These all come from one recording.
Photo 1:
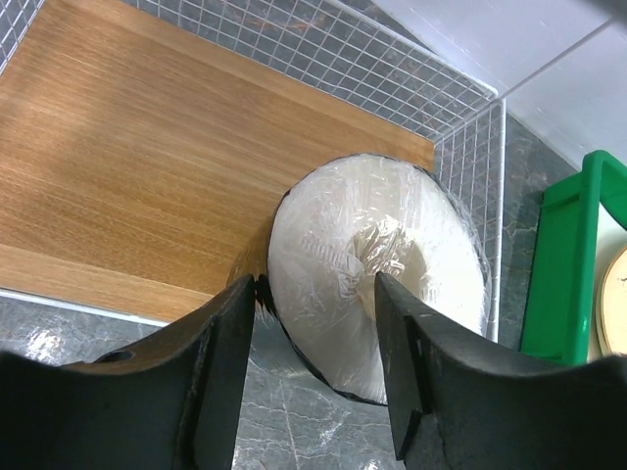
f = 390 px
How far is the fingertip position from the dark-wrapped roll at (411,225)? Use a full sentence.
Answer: The gap from the gripper tips to the dark-wrapped roll at (411,225) is around 4.6 centimetres.
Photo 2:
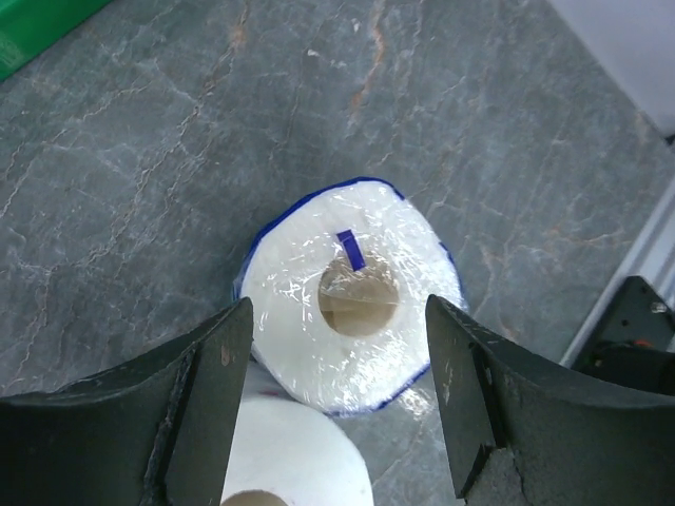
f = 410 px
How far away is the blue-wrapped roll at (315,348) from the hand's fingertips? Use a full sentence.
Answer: Measured at the fingertips, my distance to the blue-wrapped roll at (315,348) is 4.1 centimetres.
